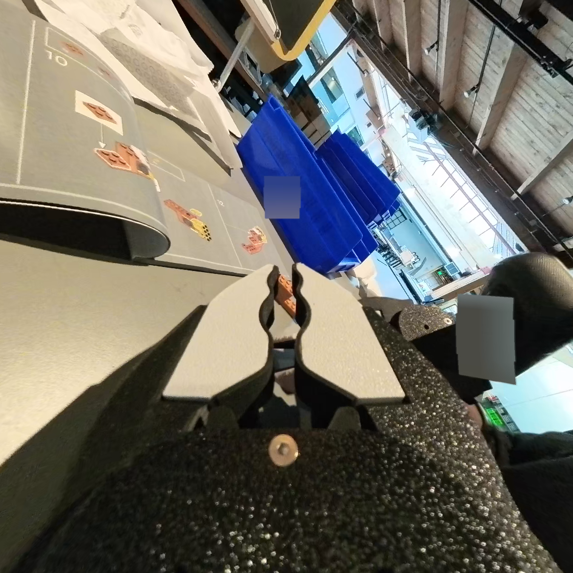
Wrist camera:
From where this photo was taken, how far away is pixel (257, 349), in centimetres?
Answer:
7.6 centimetres
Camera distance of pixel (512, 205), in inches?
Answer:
191.6 inches
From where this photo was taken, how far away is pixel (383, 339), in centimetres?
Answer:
8.0 centimetres
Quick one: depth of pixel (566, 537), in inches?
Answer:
6.6 inches
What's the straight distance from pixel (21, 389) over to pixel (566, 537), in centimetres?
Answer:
33.2 centimetres
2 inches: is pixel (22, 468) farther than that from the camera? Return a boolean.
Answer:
True
